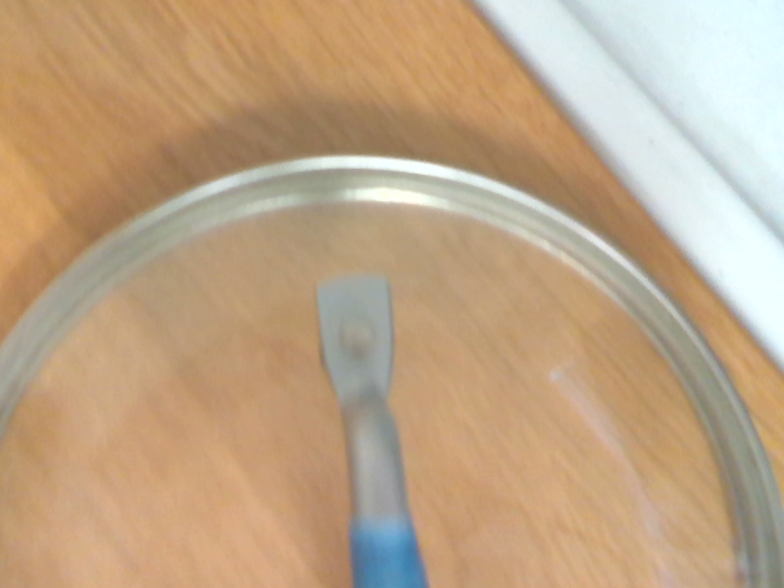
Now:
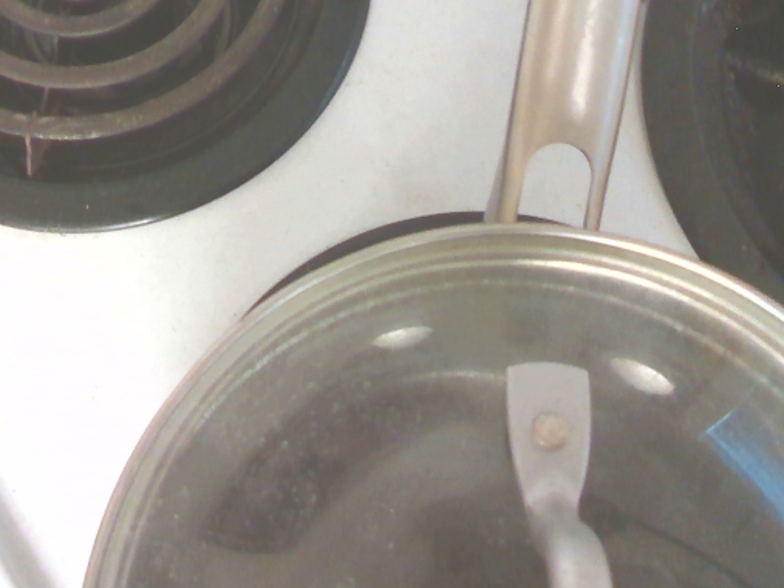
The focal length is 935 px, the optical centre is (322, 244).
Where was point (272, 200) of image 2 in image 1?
out of view
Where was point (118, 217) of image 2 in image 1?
out of view
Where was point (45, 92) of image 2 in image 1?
out of view
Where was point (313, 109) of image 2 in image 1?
out of view
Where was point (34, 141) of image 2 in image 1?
out of view
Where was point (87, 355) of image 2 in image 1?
out of view
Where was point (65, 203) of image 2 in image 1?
out of view
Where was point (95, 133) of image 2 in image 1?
out of view
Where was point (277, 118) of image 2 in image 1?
out of view
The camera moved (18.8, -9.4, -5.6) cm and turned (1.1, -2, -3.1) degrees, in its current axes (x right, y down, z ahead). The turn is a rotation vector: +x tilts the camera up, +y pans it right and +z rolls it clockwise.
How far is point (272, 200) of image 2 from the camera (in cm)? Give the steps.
Match in image 1: out of view, so can't triangulate
Estimated depth ≈ 30.1 cm
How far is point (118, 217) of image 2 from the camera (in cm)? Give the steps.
Match in image 1: out of view, so can't triangulate
Estimated depth ≈ 29.5 cm
